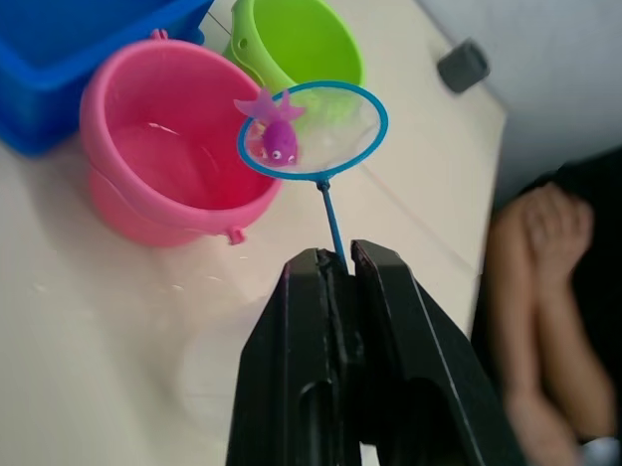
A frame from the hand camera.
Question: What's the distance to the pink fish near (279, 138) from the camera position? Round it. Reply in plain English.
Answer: The camera is separated from the pink fish near (279, 138) by 0.20 metres.

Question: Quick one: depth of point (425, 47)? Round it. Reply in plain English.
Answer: The z-distance from the camera to point (425, 47) is 0.59 metres.

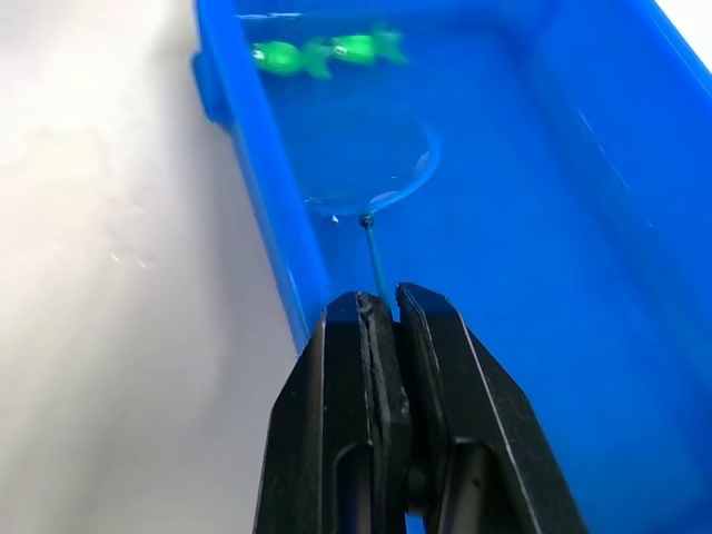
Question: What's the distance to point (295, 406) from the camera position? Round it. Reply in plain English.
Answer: The camera is separated from point (295, 406) by 0.06 metres.

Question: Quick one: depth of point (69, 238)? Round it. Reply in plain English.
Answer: The z-distance from the camera to point (69, 238) is 0.17 metres.

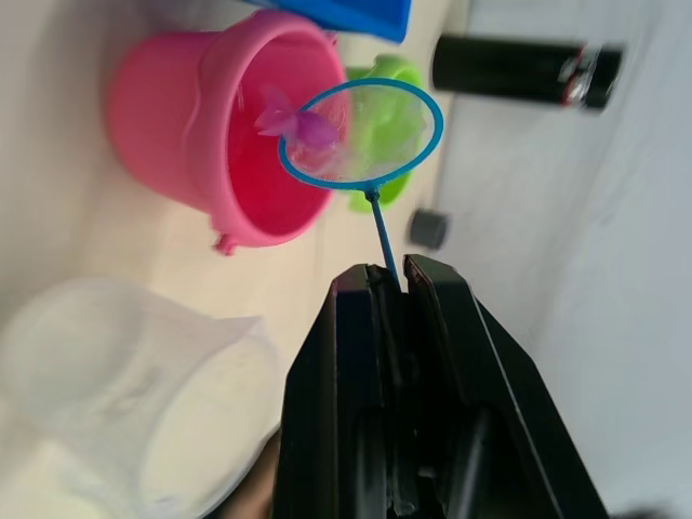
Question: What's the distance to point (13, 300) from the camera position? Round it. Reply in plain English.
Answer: The camera is separated from point (13, 300) by 0.19 metres.

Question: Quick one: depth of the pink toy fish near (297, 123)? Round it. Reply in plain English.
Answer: The z-distance from the camera to the pink toy fish near (297, 123) is 0.19 metres.

